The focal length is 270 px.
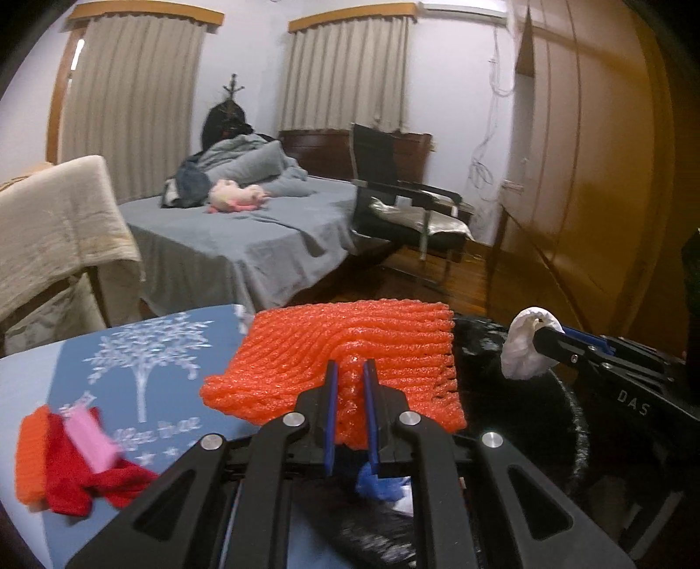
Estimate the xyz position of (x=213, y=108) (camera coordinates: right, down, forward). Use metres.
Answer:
(-1.494, -2.070, 2.095)

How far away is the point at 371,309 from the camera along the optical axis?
155mm

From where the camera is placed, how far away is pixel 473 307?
149.3 centimetres

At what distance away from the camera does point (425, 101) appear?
1.90 metres

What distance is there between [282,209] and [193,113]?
86.69 inches

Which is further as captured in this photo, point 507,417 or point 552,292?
point 552,292

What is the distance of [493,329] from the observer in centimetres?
34.3

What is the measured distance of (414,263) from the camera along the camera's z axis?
1.98 m

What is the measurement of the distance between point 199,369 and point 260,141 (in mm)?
1607

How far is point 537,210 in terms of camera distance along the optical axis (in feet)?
2.35

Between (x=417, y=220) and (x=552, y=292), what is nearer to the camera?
(x=552, y=292)

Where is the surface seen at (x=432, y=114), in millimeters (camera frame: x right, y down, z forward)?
(753, -1677, 1935)

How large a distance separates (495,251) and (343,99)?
204.1cm

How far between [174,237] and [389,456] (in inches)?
43.73

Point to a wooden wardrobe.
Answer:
[582,166]

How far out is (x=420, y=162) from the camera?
6.946ft

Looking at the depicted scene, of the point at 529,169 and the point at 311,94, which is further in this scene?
the point at 311,94

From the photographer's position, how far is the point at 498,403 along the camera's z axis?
1.042 feet
